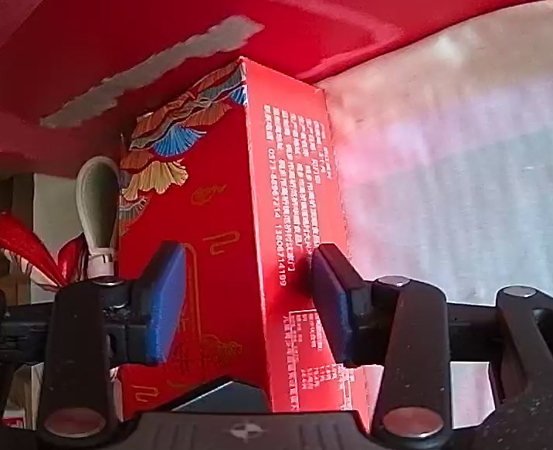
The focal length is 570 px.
What's the distance to the spot at pixel (334, 233) from the camera position, in centimeters?
Answer: Roughly 18.4 centimetres.
How much distance separates the camera from the spot at pixel (286, 152), in centimeters?
Answer: Roughly 17.1 centimetres.
Determine the distance from the spot at pixel (422, 208) to the spot at pixel (141, 160). Answer in centimeters.
Answer: Roughly 9.3 centimetres.
I'd like to know the distance between the spot at pixel (225, 182) and the spot at pixel (478, 9). Answer in centimeters.
Answer: Roughly 8.7 centimetres.
Find the depth of the spot at pixel (371, 32). Answer in centimeters.
Answer: Roughly 15.9 centimetres.
distance from camera to the spot at pixel (478, 9), in centimeters?
Answer: Roughly 14.8 centimetres.
closer one? the spot at pixel (141, 160) / the spot at pixel (225, 182)
Answer: The spot at pixel (225, 182).
